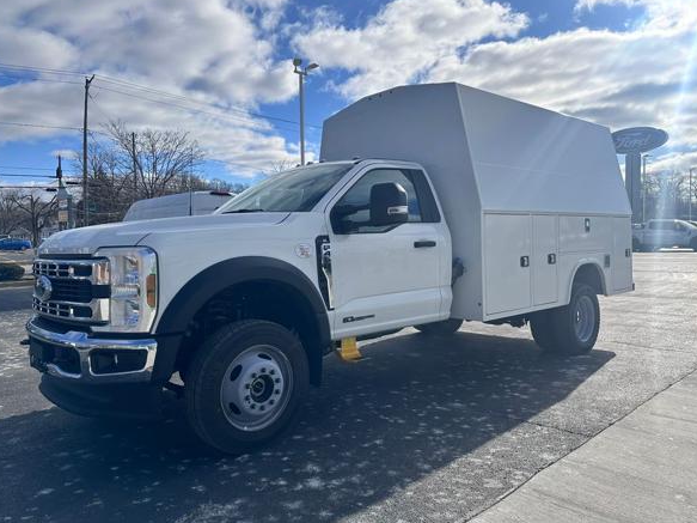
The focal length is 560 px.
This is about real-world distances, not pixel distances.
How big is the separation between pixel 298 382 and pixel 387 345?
389 cm

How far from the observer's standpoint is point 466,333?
8779 mm

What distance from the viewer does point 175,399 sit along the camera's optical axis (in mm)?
5355

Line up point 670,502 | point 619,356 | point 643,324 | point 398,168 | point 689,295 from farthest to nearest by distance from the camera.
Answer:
point 689,295 > point 643,324 > point 619,356 > point 398,168 > point 670,502

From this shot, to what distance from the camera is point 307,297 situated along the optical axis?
4252 millimetres

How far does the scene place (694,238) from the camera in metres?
31.9

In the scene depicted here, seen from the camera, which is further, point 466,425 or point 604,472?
point 466,425

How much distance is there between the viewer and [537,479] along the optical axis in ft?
11.6

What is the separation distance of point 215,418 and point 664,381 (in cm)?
453

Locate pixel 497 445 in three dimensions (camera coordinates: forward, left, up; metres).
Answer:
(4.10, -1.08, -1.33)

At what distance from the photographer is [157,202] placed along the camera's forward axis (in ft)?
42.5

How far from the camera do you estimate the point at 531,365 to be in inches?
258

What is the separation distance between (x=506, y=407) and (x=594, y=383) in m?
1.31

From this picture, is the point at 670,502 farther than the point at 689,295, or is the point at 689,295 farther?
the point at 689,295

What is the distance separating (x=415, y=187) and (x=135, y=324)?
9.67ft

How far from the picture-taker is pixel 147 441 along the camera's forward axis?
4.36m

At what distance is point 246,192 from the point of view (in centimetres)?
553

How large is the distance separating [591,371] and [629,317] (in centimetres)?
428

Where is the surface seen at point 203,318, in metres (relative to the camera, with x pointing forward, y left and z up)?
(4.11, 1.05, -0.42)

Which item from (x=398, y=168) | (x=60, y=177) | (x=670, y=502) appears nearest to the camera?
(x=670, y=502)

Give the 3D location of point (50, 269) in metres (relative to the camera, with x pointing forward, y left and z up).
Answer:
(4.00, 2.11, -0.06)

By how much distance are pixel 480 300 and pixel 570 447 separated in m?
1.73

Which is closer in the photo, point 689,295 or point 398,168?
point 398,168
